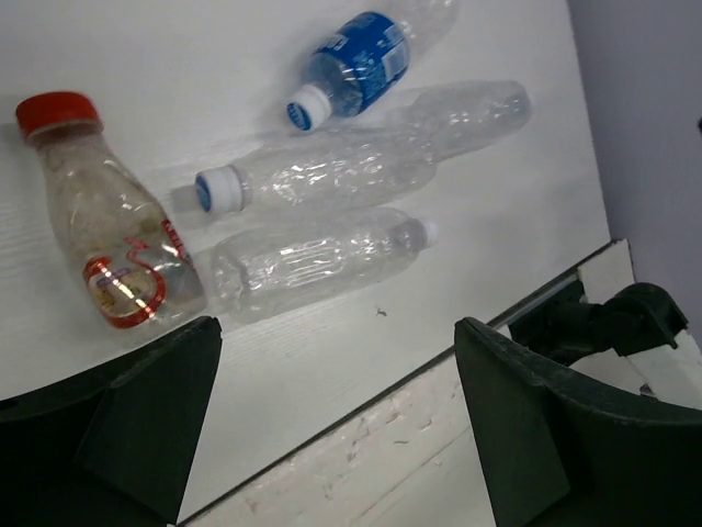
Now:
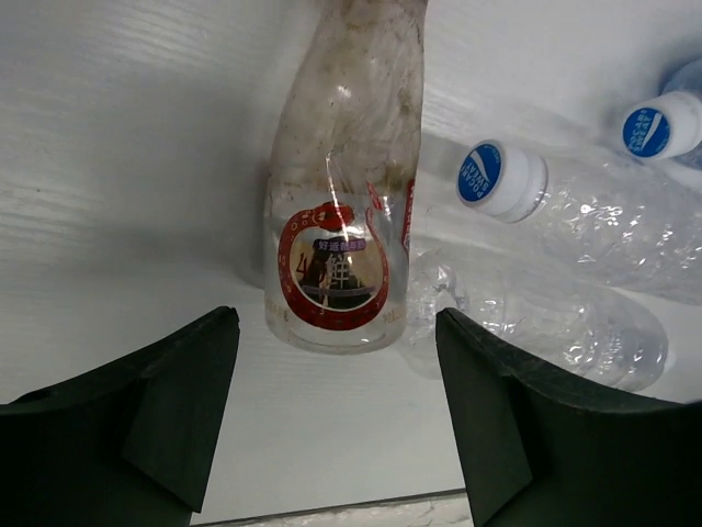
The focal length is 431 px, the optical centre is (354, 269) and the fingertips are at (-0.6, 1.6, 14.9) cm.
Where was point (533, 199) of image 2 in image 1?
[239, 190]
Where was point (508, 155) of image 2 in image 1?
[207, 177]
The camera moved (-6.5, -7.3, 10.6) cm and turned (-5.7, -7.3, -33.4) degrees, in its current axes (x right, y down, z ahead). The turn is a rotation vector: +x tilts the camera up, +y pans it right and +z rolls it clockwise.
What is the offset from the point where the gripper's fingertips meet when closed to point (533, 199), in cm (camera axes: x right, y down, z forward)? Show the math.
Same point in image 1: (239, 190)
Lens distortion: small
Corrected for the turn = (239, 190) rotated by (5.7, 7.3, 33.4) degrees = (366, 113)
Disparity in x = 366 − 533 = -167 px
Pixels from centre = 366 − 354 = 12 px
Depth = (focal length × move right − pixels from centre × move ahead) / disparity = (431 × (-6.5) − 12 × 10.6) / (-167) = (-2801.5 − 127.2) / (-167) = -2928.7 / (-167) = 17.5 cm
Right of the camera = (x − centre x) × depth / focal length = (533 − 354) × 17.5 / 431 = 7.3 cm
Down from the camera = (y − centre y) × depth / focal length = (199 − 269) × 17.5 / 431 = -2.8 cm
Offset = (right, down, depth) − fingertips = (7.3, -2.8, 17.5) − (-0.6, 1.6, 14.9) = (7.9, -4.4, 2.6) cm
If I closed now, would that point be between the fingertips? no
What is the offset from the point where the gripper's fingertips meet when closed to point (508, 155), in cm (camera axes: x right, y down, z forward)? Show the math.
Same point in image 1: (207, 177)
Lens distortion: small
Corrected for the turn = (207, 177) rotated by (5.7, 7.3, 33.4) degrees = (346, 85)
Disparity in x = 346 − 508 = -162 px
Pixels from centre = 346 − 354 = -8 px
Depth = (focal length × move right − pixels from centre × move ahead) / disparity = (431 × (-6.5) − (-8) × 10.6) / (-162) = (-2801.5 − (-84.8)) / (-162) = -2716.7 / (-162) = 16.8 cm
Right of the camera = (x − centre x) × depth / focal length = (508 − 354) × 16.8 / 431 = 6.0 cm
Down from the camera = (y − centre y) × depth / focal length = (155 − 269) × 16.8 / 431 = -4.4 cm
Offset = (right, down, depth) − fingertips = (6.0, -4.4, 16.8) − (-0.6, 1.6, 14.9) = (6.6, -6.0, 1.9) cm
If I closed now, would that point be between the fingertips? no
